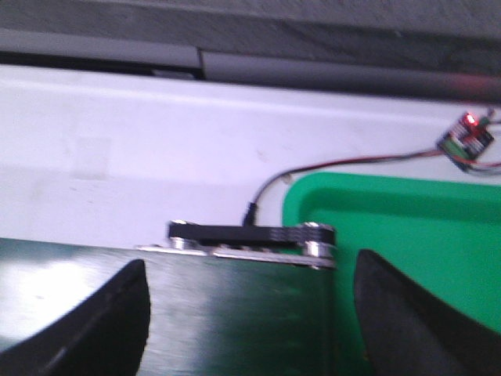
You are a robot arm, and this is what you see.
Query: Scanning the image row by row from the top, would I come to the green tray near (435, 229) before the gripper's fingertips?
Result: yes
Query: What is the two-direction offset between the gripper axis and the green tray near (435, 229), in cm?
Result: 15.2 cm to the right and 8.2 cm down
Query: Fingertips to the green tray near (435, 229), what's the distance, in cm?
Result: about 25.9 cm
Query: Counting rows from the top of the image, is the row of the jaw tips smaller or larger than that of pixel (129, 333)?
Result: smaller
